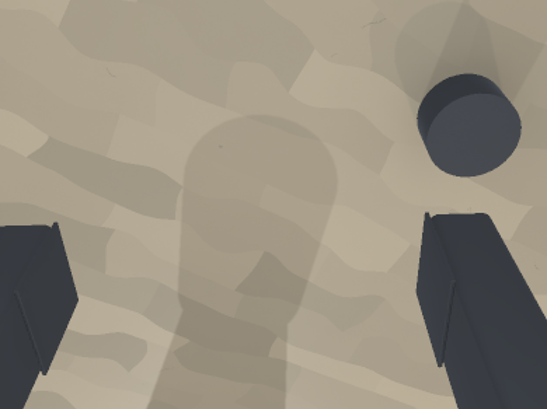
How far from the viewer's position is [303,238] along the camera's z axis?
0.849 ft

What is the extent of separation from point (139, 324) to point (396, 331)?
12.4cm

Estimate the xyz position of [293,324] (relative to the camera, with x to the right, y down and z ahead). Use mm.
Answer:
(10, 57, 286)

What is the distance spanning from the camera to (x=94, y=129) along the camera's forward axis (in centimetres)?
23.1

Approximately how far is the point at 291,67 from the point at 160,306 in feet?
0.428

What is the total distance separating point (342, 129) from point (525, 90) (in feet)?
0.222

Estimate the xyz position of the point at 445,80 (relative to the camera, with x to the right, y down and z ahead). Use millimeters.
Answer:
(62, -45, 218)

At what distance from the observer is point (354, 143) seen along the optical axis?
0.766 feet

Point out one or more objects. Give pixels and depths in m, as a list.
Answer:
- cap [467,125]: 0.208 m

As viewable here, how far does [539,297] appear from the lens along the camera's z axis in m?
0.276

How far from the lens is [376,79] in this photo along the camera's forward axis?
0.219m

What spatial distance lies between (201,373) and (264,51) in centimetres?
17.2

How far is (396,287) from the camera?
0.897 feet

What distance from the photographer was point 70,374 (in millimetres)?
308

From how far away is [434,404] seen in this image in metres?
0.317
